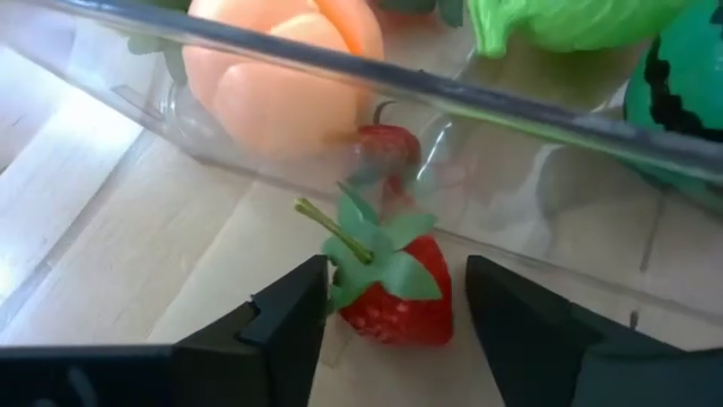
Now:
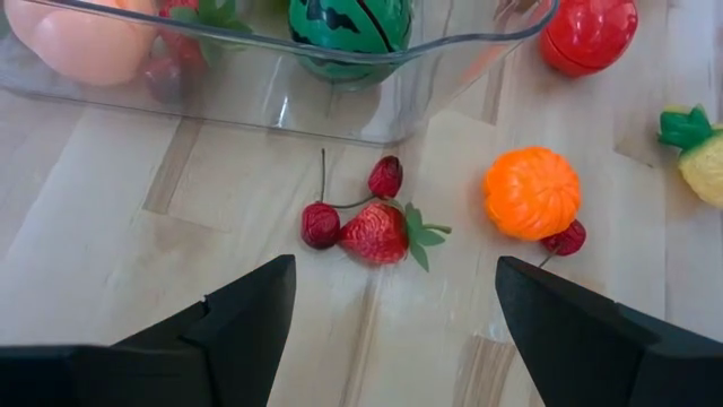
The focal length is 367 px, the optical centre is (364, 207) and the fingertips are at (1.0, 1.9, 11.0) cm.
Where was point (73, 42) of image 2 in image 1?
[260, 105]
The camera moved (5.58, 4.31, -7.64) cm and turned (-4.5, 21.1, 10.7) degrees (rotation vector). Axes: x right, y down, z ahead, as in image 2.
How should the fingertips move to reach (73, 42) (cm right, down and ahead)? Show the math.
Match in image 1: (260, 105)
Lens distortion: small
Corrected for the turn = (260, 105) rotated by (4.5, -21.1, -10.7) degrees = (56, 88)
Shift in y = 88 - 42 = 46 px
Pixels from centre = 88 - 207 = -119 px
Depth = (focal length * move down - pixels from centre * move ahead) / shift = (367 * 4.31 - (-119) * (-7.64)) / 46 = (1581.77 - 909.16) / 46 = 672.61 / 46 = 14.6 cm
Right of the camera ≈ -11.7 cm
Down from the camera ≈ -6.7 cm
From the fingertips = (right, down, depth) - fingertips = (-11.7, -6.7, 14.6) - (1.0, 1.9, 11.0) = (-12.7, -8.6, 3.6) cm
Would closing now pinch that exact spot? no
